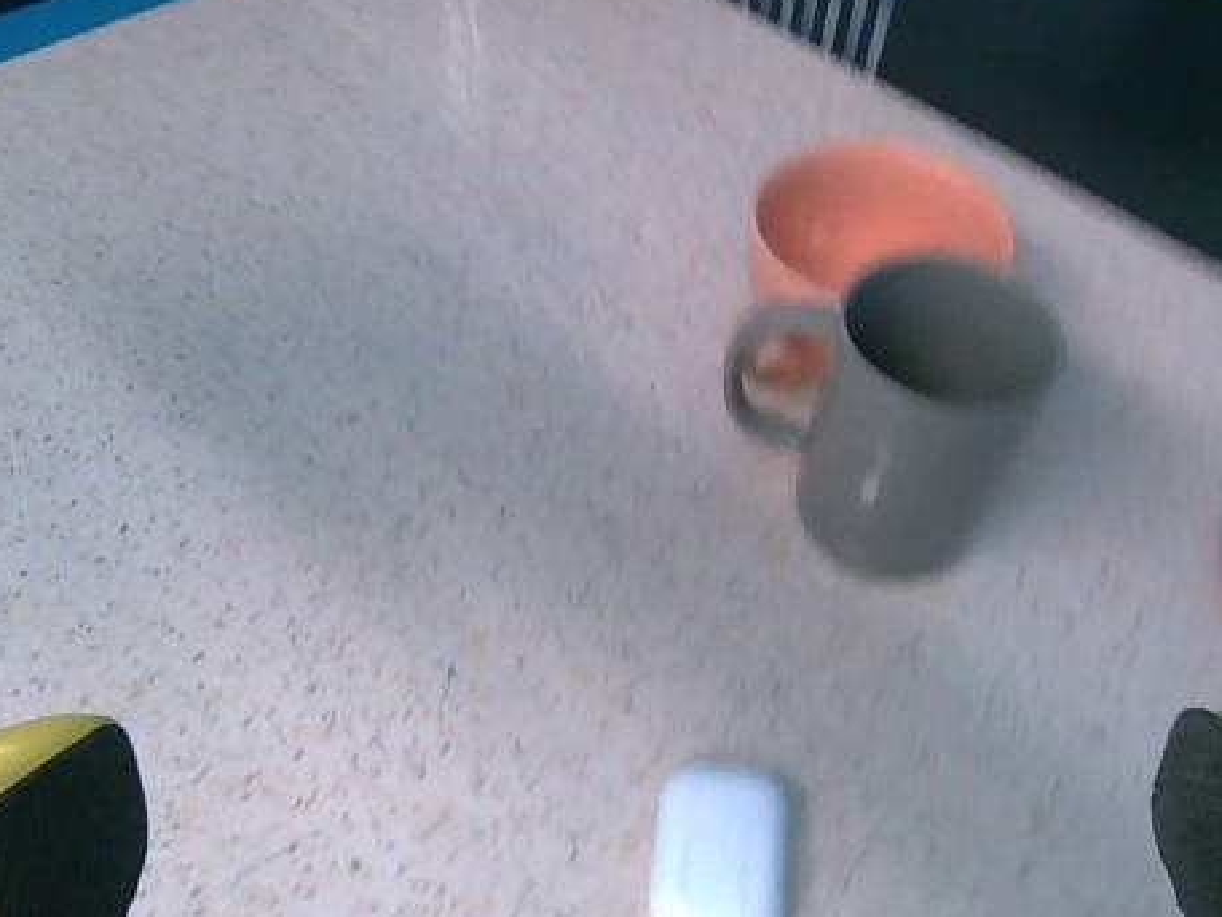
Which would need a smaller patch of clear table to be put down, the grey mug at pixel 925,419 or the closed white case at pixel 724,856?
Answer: the closed white case
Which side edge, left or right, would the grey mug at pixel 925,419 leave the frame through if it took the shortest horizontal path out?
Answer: right
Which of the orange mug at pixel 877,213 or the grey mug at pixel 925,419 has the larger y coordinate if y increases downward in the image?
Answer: the grey mug
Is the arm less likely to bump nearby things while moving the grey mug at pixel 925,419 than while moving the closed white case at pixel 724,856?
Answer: no
